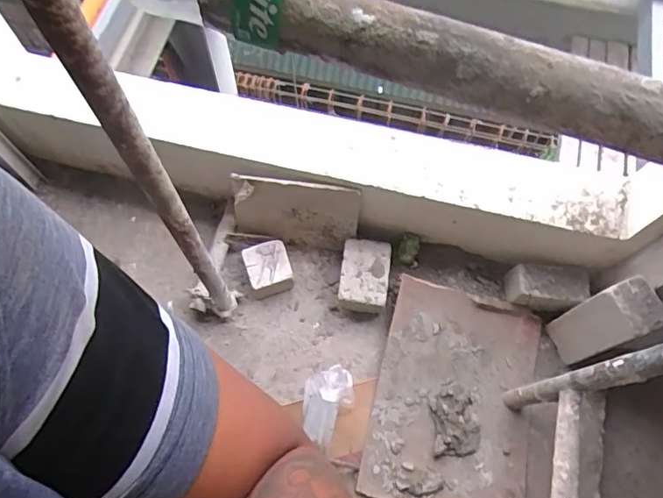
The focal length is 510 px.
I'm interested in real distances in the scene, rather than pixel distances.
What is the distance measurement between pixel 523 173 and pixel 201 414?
4.318 ft

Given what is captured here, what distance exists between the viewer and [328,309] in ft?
5.17

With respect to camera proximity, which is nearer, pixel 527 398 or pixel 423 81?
pixel 423 81

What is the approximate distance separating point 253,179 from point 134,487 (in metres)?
1.25

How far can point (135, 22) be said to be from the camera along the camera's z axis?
215.1cm

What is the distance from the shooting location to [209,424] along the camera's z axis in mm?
224

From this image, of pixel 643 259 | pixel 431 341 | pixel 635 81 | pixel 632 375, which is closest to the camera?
pixel 635 81

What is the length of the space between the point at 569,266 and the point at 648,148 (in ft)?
4.22

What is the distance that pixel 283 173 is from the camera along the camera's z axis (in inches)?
55.55

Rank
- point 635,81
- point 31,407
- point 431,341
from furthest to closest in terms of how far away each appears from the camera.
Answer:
point 431,341 → point 635,81 → point 31,407

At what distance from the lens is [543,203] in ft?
4.46

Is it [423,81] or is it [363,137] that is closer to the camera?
[423,81]

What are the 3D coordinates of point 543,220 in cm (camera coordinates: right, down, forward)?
(55.6, -7.4, 135.9)

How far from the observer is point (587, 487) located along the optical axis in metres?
1.38

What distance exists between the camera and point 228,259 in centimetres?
164.6

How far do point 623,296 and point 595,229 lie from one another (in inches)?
8.13

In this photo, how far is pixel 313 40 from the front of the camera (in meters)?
0.34

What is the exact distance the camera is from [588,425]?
4.947ft

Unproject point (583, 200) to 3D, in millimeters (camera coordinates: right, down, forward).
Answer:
(664, -127, 1371)

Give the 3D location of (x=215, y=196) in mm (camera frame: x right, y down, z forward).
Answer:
(-382, -171, 1656)

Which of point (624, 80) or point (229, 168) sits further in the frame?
point (229, 168)

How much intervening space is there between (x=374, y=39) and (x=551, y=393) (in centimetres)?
115.5

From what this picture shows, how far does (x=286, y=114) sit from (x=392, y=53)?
1.22m
